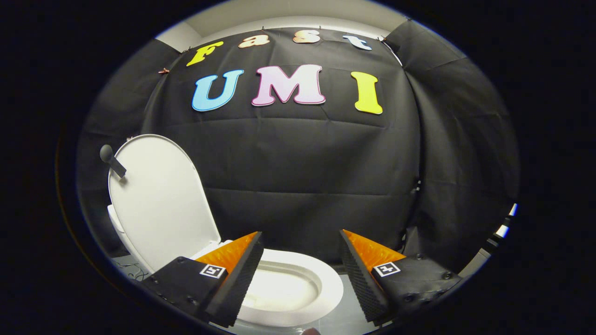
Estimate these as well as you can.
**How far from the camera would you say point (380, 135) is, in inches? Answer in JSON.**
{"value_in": 26.1}

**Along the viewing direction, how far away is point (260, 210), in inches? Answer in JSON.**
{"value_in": 26.3}

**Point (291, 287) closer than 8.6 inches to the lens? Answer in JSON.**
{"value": false}

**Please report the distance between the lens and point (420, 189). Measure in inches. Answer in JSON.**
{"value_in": 26.1}

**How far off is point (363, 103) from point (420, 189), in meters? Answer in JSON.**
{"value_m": 0.619}

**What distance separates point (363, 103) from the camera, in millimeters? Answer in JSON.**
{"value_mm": 648}

